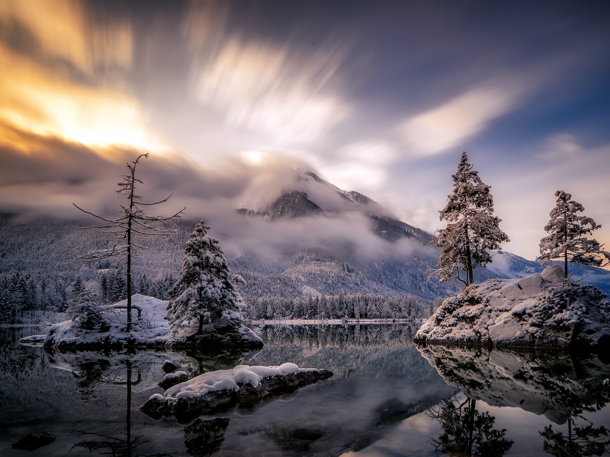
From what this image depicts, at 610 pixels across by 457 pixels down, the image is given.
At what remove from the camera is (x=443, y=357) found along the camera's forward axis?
24.4 m

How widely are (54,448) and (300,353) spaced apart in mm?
23826

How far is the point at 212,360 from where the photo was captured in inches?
940

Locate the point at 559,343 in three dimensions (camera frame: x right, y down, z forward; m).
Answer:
(20.27, 9.21, 26.42)

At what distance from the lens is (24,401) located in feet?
44.7

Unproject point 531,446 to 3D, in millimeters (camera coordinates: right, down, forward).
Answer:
(5377, 5176, 7884)

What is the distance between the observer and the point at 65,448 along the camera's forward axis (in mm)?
8602

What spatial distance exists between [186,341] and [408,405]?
88.2ft

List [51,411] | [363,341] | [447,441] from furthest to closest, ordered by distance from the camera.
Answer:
[363,341] > [51,411] > [447,441]

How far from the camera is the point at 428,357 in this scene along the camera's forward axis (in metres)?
25.4

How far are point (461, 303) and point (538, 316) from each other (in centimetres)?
714

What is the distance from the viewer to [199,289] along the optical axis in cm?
3363

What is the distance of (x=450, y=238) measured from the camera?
36.8m

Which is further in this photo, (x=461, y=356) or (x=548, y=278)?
(x=548, y=278)

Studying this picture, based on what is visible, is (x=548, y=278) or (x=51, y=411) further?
(x=548, y=278)

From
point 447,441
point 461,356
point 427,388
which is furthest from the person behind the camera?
point 461,356

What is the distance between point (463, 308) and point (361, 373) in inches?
739

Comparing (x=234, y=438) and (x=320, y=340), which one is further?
(x=320, y=340)

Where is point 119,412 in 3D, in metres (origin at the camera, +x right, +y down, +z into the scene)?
(-6.16, 6.17, 11.75)

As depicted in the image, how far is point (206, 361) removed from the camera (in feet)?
77.9

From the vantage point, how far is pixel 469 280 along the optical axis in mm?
37517

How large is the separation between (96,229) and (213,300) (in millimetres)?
11827

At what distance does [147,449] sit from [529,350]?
2844cm
